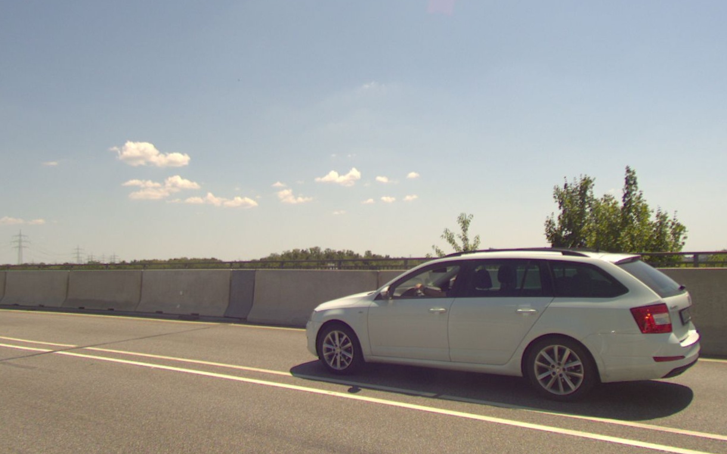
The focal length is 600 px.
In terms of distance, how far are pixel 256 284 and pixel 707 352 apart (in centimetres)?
1002

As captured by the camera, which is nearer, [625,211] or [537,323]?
[537,323]

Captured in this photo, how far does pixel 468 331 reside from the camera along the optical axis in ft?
20.5

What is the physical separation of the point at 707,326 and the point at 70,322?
46.2 ft

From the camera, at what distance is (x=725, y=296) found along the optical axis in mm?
5112

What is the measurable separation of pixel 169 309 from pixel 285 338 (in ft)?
18.7

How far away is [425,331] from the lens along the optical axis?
6.54 m

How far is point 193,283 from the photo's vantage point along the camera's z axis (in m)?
14.8

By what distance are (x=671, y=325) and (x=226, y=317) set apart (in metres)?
10.6

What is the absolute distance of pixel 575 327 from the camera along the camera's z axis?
566 centimetres

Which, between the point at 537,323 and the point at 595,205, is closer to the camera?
the point at 537,323

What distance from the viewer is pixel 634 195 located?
45.6 ft

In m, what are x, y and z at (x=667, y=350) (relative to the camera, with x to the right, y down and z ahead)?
(2.65, 1.05, 5.26)

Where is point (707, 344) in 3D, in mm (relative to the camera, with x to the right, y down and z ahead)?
(2888, 961, 5084)

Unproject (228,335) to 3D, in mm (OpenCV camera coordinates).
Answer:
(-2571, 1991, 11129)

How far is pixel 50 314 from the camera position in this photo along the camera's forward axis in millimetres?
16722

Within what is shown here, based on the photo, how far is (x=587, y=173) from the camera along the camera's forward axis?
14375 millimetres

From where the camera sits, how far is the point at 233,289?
14.0 metres

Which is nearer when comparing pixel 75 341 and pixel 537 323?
pixel 537 323

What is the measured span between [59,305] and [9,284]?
3185 millimetres

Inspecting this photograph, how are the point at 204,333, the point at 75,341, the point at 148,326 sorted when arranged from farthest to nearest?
the point at 148,326, the point at 204,333, the point at 75,341

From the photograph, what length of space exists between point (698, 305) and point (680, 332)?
27 centimetres

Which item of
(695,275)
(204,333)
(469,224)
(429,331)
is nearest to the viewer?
(695,275)
